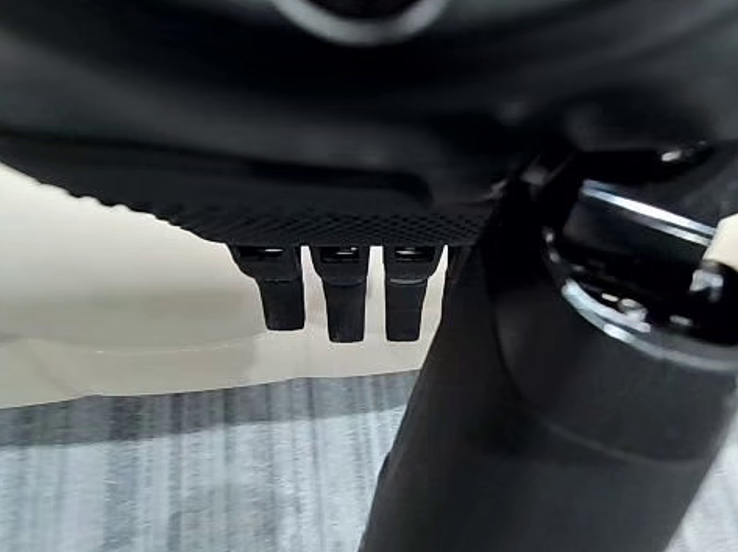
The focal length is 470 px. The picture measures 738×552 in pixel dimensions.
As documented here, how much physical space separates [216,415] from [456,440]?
628 millimetres

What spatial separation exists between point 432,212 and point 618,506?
0.05m

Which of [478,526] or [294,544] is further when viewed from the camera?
[294,544]

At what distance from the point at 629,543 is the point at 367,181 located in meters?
0.06

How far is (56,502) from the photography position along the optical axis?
600 millimetres

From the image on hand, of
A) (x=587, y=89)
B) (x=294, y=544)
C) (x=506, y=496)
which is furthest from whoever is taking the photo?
(x=294, y=544)

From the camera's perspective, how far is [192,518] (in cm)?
58.8

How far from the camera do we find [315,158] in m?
0.06

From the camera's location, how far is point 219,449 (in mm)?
627

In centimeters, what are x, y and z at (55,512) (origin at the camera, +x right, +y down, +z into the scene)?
(-38.2, 29.0, 59.5)

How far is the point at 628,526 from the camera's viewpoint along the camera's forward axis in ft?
0.21

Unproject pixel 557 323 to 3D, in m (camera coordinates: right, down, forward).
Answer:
(0.024, 0.006, 0.059)

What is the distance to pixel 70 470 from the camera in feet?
2.03

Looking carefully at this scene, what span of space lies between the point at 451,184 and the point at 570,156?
0.63 inches

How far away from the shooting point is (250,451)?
2.058 ft

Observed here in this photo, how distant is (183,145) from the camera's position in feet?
0.21

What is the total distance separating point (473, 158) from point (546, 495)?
2.01 inches

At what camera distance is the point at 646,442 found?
0.06 m

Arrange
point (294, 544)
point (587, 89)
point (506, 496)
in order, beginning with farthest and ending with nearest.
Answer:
point (294, 544) → point (506, 496) → point (587, 89)

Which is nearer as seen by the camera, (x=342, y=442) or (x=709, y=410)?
(x=709, y=410)

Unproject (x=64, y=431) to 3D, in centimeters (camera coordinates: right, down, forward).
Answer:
(-38.8, 19.9, 62.7)

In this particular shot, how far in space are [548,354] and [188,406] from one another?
66.4 cm

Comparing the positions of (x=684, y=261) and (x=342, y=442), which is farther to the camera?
(x=342, y=442)
